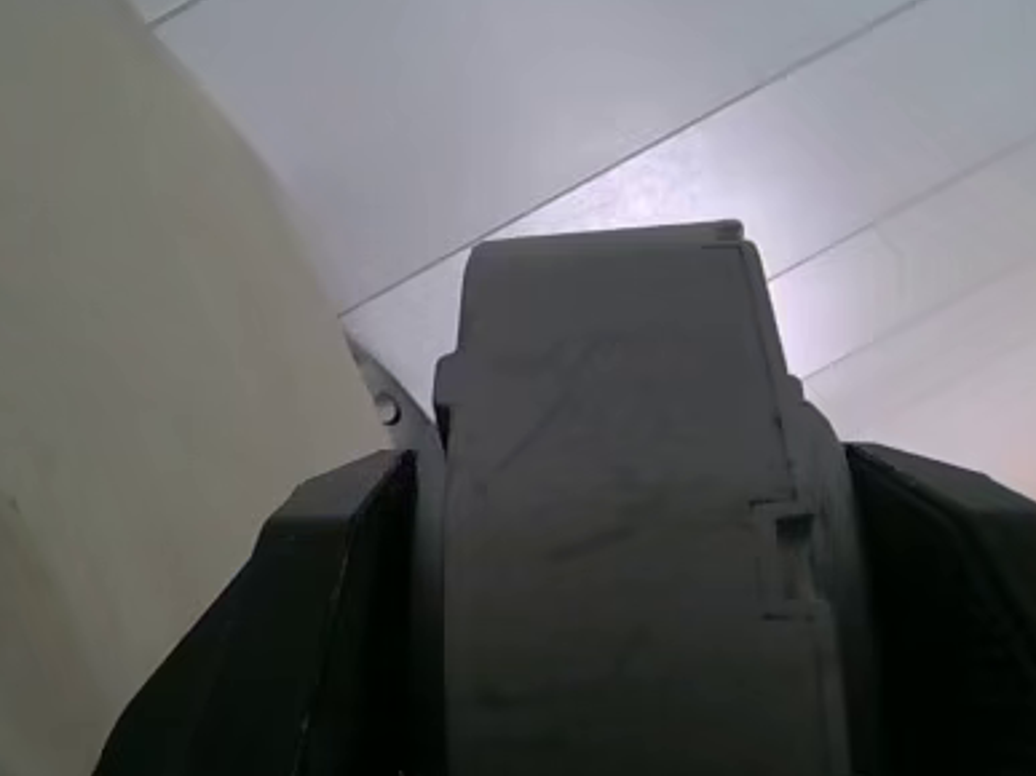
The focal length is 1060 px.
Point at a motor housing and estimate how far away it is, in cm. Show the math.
Position in the image: (614, 630)
Opposite edges: (443, 624), (868, 624)
Span in pixels = 868 - 443 = 425 px
True span ≈ 3.3 cm
Depth = focal length * true span / span in pixels = 1060 * 3.3 / 425 = 8.2 cm
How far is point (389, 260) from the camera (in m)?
0.898
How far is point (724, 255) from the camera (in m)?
0.104
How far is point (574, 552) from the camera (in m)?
0.080
